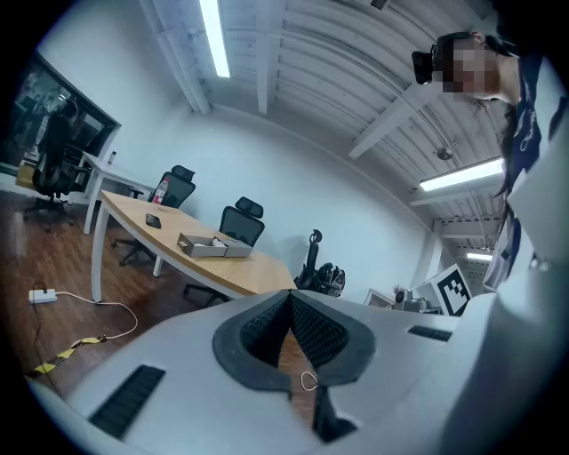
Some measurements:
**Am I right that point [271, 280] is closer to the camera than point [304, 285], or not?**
yes

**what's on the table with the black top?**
The tabletop is light wood, not black.

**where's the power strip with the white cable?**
On the floor, left of the table

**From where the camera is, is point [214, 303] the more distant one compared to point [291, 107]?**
no

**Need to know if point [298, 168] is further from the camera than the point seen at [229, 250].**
yes

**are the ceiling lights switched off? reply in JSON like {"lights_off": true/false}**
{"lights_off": false}

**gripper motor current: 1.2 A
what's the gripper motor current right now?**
The gripper motor current is 1.2 A.

